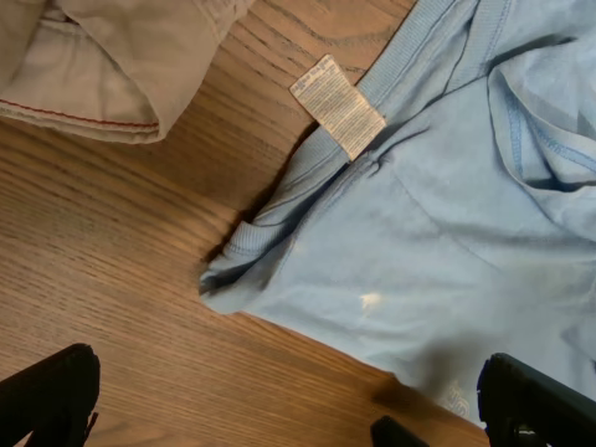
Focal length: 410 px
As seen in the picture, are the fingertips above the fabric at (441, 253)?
No.
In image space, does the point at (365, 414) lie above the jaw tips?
No.
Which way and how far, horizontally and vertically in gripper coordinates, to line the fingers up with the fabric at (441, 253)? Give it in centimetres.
9.4 centimeters to the right and 5.5 centimeters down.
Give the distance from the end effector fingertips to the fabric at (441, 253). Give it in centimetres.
Approximately 18.3 centimeters.
